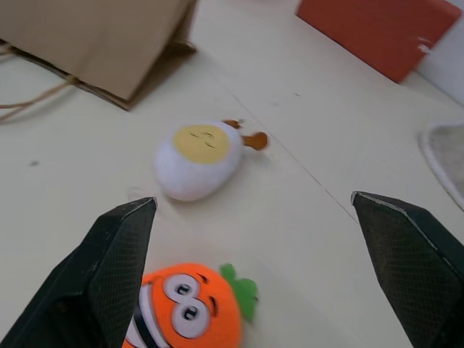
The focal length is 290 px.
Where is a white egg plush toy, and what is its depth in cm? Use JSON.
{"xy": [196, 161], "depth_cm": 23.2}
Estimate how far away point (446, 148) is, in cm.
37.9
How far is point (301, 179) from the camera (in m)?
0.304
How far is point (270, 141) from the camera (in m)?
0.323
